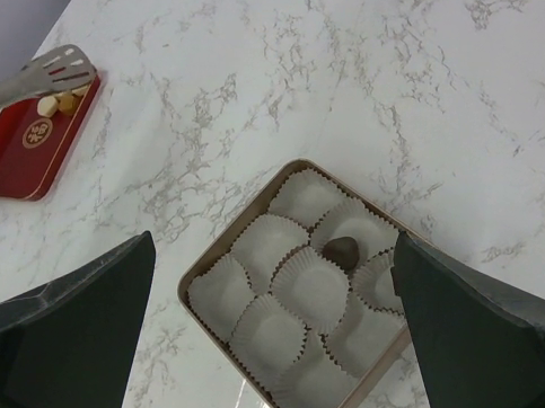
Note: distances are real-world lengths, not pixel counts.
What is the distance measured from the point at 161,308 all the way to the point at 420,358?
0.394m

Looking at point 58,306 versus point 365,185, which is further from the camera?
point 365,185

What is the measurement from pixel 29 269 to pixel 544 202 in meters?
0.588

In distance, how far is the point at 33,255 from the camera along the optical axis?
1.883ft

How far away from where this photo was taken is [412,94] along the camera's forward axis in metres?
0.493

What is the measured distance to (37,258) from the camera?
56.9cm

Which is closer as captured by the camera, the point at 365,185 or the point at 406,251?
the point at 406,251

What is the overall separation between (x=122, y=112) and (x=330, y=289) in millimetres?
416

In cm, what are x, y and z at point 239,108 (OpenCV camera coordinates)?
(-4.2, -12.3, 56.7)

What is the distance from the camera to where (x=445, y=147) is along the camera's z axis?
452 millimetres

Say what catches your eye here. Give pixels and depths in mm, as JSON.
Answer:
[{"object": "red tray", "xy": [3, 170], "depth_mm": 665}]

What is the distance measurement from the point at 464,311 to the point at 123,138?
1.923 ft

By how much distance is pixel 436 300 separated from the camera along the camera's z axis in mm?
112

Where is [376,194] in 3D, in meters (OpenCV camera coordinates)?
(0.107, -0.010, 0.455)

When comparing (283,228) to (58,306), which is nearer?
(58,306)

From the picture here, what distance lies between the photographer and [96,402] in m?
0.106

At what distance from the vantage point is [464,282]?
3.93 inches

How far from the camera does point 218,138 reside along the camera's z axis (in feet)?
1.829
